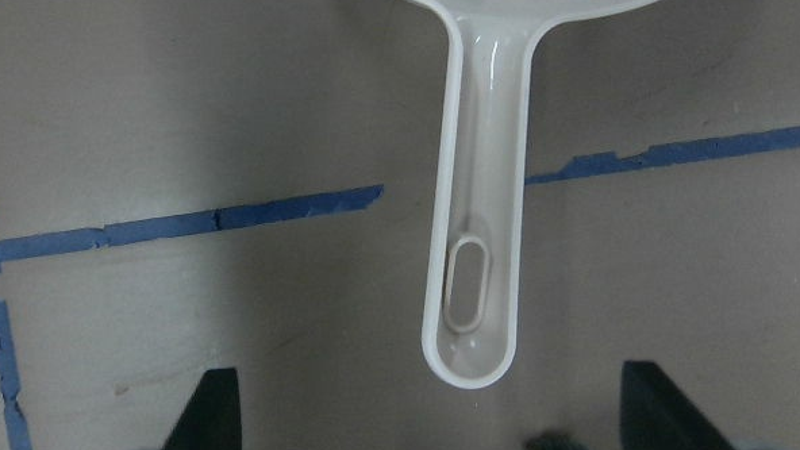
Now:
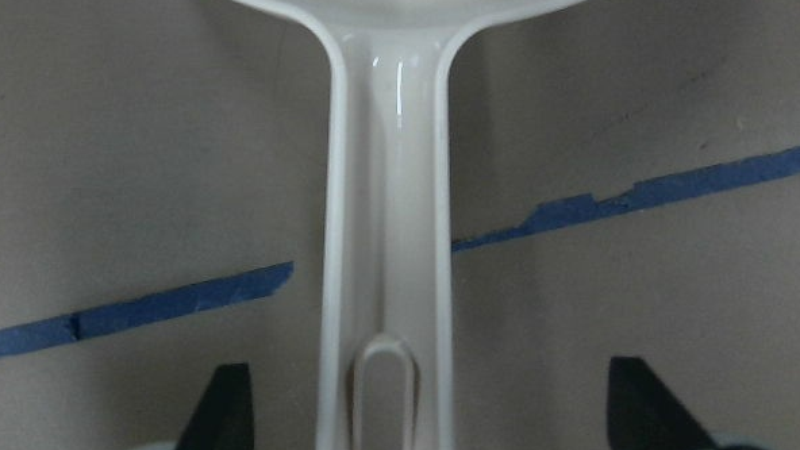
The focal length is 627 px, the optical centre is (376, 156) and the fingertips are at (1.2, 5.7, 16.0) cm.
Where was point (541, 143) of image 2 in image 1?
[581, 110]
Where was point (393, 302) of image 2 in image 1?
[478, 212]
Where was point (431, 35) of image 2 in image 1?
[520, 25]
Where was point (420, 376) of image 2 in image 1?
[494, 264]
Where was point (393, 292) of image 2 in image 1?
[478, 205]
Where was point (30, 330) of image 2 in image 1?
[182, 219]
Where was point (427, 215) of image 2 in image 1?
[510, 154]
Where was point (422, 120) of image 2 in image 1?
[510, 86]
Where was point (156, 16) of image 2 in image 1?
out of view
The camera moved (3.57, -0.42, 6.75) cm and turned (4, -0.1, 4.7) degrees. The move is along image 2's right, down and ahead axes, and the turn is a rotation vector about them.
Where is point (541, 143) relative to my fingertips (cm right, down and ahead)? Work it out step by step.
Match in image 1: (581, 110)
Lens distortion: small
Without the rotation = (581, 110) rotated by (-4, 0.1, -4.7) degrees = (579, 137)
Shift in x = 579 − 541 = 38 px
Pixels from centre = 579 − 376 = 203 px
Depth = (focal length × move right − pixels from centre × move ahead) / shift = (627 × 3.57 − 203 × 6.75) / 38 = (2238.39 − 1370.25) / 38 = 868.14 / 38 = 22.8 cm
Right of the camera = (x − centre x) × depth / focal length = (541 − 376) × 22.8 / 627 = 6.0 cm
Down from the camera = (y − centre y) × depth / focal length = (143 − 156) × 22.8 / 627 = -0.5 cm
From the fingertips = (right, down, depth) − fingertips = (6.0, -0.5, 22.8) − (1.2, 5.7, 16.0) = (4.8, -6.2, 6.8) cm
Between the fingers? no
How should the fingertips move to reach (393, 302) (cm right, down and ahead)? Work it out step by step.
Match in image 1: (478, 212)
Lens distortion: small
Without the rotation = (478, 212) rotated by (-4, 0.1, -4.7) degrees = (486, 248)
Shift in x = 486 − 393 = 93 px
Pixels from centre = 486 − 376 = 110 px
Depth = (focal length × move right − pixels from centre × move ahead) / shift = (627 × 3.57 − 110 × 6.75) / 93 = (2238.39 − 742.5) / 93 = 1495.89 / 93 = 16.1 cm
Right of the camera = (x − centre x) × depth / focal length = (393 − 376) × 16.1 / 627 = 0.4 cm
Down from the camera = (y − centre y) × depth / focal length = (302 − 156) × 16.1 / 627 = 3.7 cm
From the fingertips = (right, down, depth) − fingertips = (0.4, 3.7, 16.1) − (1.2, 5.7, 16.0) = (-0.8, -2.0, 0.1) cm
Between the fingers? no
